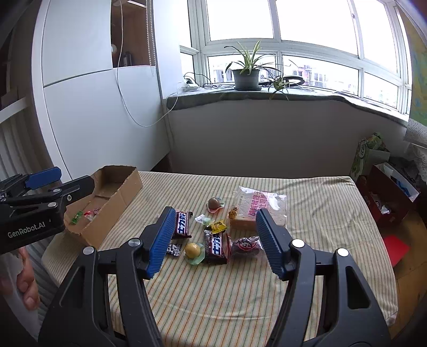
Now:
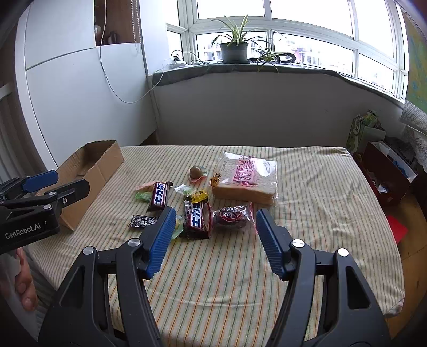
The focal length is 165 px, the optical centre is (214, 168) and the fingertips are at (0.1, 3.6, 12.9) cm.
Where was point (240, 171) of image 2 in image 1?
[255, 205]
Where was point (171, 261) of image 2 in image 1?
[194, 283]
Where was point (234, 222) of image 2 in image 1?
[249, 251]
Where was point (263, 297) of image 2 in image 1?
[272, 311]
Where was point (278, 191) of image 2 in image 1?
[287, 222]
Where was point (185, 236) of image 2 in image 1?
[206, 262]
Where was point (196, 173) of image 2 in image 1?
[214, 205]
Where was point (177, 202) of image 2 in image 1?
[198, 231]
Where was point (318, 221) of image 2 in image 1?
[320, 248]
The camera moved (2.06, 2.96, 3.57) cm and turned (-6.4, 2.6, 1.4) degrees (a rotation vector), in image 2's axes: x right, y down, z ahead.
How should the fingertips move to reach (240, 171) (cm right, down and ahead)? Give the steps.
Match in image 1: (255, 205)
Lens distortion: too large to triangulate
Estimated depth ≈ 27.3 cm
Right of the camera = (x − centre x) × depth ÷ focal length = (240 − 214) × 27.3 ÷ 165 = 4.3 cm
Down from the camera = (y − centre y) × depth ÷ focal length = (171 − 168) × 27.3 ÷ 165 = 0.5 cm
Offset = (right, down, depth) − fingertips = (4.3, 0.5, 27.3) − (0.1, 3.6, 12.9) = (4.2, -3.1, 14.4) cm
Between the fingers? no
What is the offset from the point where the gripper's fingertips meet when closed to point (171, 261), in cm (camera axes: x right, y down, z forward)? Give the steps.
Match in image 1: (194, 283)
Lens distortion: too large to triangulate
Estimated depth ≈ 19.0 cm
Right of the camera ≈ -5.8 cm
Down from the camera ≈ 12.4 cm
Offset = (right, down, depth) − fingertips = (-5.8, 12.4, 19.0) − (0.1, 3.6, 12.9) = (-5.9, 8.8, 6.1) cm
Between the fingers? no
